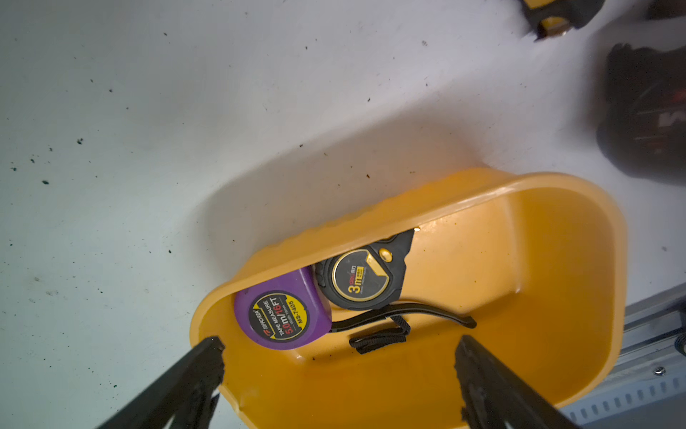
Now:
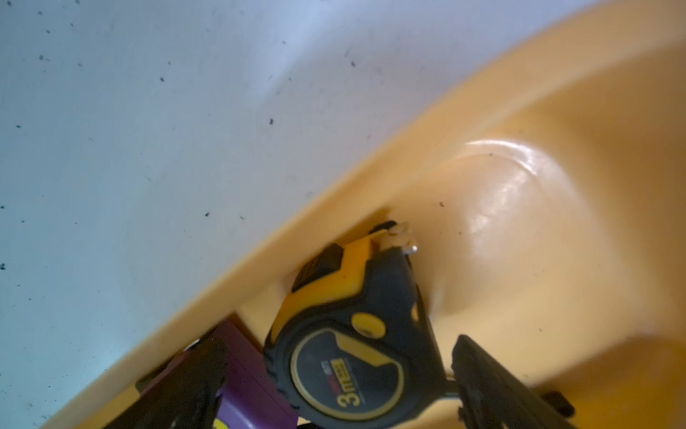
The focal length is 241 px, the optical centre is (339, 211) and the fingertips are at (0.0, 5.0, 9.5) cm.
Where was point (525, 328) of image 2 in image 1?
[467, 279]
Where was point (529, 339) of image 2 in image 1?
[468, 286]
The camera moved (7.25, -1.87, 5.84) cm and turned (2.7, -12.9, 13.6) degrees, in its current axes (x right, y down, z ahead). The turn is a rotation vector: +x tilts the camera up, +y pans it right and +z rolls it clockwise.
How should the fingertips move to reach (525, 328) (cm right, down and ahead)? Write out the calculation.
In image 1: (467, 279)
Lens distortion: small
With the camera's turn undone = (467, 279) rotated by (-2.7, 12.9, -13.6) degrees = (567, 259)
Shift in y = 259 - 328 = -69 px
Pixels from centre = 259 - 211 = 48 px
Depth = (focal length * move down - pixels from centre * move ahead) / shift = (241 * (-1.87) - 48 * 5.84) / (-69) = (-450.67 - 280.32) / (-69) = -730.99 / (-69) = 10.6 cm
Right of the camera ~ 8.2 cm
Down from the camera ~ 4.8 cm
From the fingertips = (right, down, depth) - fingertips = (8.2, 4.8, 10.6) - (0.0, 5.0, 9.5) = (8.2, -0.2, 1.1) cm
If I closed now, would that point be between the fingertips? no
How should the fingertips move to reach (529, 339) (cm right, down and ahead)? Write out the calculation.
In image 1: (468, 286)
Lens distortion: small
With the camera's turn undone = (468, 286) rotated by (-2.7, 12.9, -13.6) degrees = (571, 267)
Shift in y = 267 - 339 = -72 px
Pixels from centre = 267 - 211 = 56 px
Depth = (focal length * move down - pixels from centre * move ahead) / shift = (241 * (-1.87) - 56 * 5.84) / (-72) = (-450.67 - 327.04) / (-72) = -777.71 / (-72) = 10.8 cm
Right of the camera ~ 8.6 cm
Down from the camera ~ 5.4 cm
From the fingertips = (right, down, depth) - fingertips = (8.6, 5.4, 10.8) - (0.0, 5.0, 9.5) = (8.6, 0.4, 1.3) cm
If I closed now, would that point be between the fingertips? no
